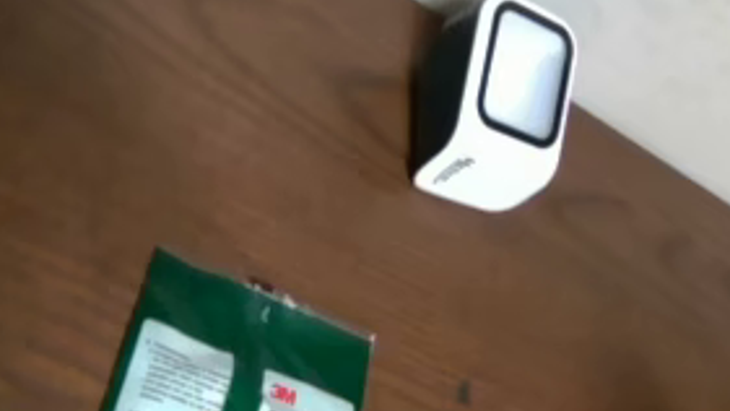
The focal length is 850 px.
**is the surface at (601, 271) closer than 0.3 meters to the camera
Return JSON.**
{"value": false}

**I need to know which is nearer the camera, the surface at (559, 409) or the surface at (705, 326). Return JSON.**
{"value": "surface at (559, 409)"}

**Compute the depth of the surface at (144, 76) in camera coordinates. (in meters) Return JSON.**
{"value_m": 0.47}

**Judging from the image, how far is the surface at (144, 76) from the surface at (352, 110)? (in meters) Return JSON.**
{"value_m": 0.14}

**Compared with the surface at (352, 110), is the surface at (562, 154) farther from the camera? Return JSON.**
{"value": true}

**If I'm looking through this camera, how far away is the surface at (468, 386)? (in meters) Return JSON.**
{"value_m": 0.54}

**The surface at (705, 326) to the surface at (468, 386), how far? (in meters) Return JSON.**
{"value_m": 0.28}

